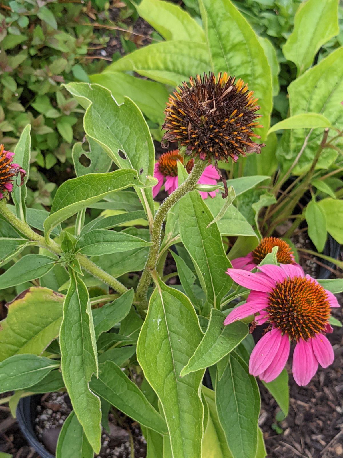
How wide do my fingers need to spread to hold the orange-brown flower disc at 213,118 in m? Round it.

0.04 m

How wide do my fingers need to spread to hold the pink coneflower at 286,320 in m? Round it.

0.06 m

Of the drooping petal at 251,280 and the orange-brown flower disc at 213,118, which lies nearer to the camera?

The orange-brown flower disc

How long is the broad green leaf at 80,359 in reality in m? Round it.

0.08 m

